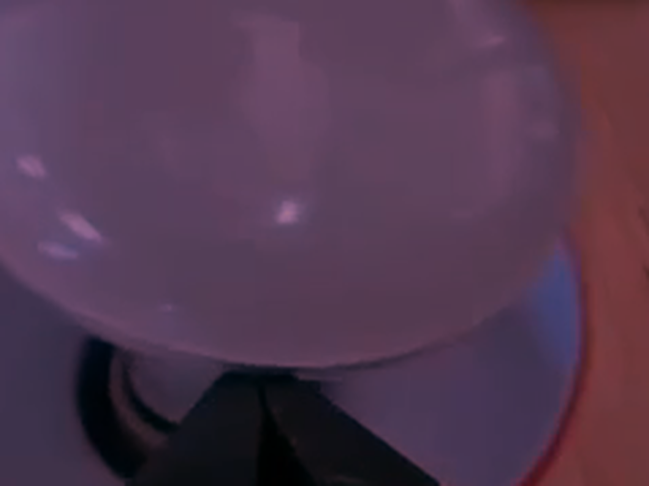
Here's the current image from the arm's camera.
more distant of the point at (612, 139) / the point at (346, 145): The point at (612, 139).
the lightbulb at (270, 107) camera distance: 11.3 centimetres.
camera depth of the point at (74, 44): 11.2 centimetres.
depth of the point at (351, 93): 11.7 centimetres.
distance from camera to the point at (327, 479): 7.6 centimetres.
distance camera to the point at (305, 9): 12.2 centimetres.
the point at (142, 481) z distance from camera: 7.2 centimetres.
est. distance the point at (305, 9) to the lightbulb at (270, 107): 1.8 centimetres.
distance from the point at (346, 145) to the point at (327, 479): 4.9 centimetres.
